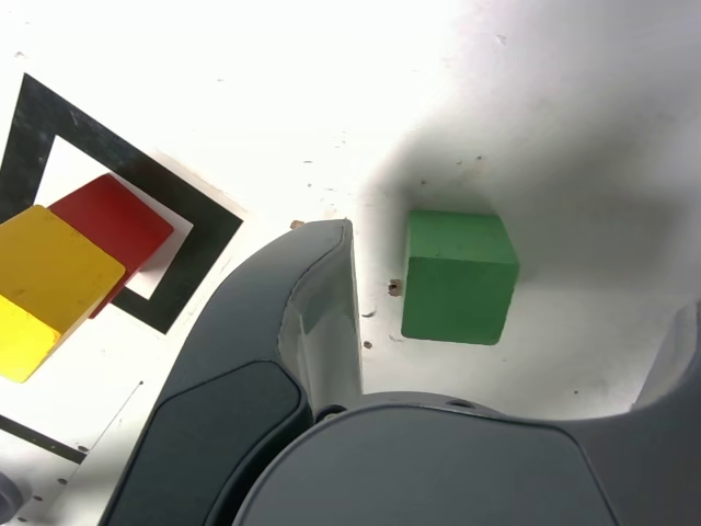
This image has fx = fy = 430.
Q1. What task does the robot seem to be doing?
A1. Picking up or stacking coloured blocks

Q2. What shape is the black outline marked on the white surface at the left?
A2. A square outline

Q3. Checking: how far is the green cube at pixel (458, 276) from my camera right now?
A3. Around 15.8 centimetres

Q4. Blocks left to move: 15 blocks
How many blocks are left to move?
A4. There are 15 blocks left to move.

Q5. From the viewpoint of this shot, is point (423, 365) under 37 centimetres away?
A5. Yes

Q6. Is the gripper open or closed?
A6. The gripper is open.

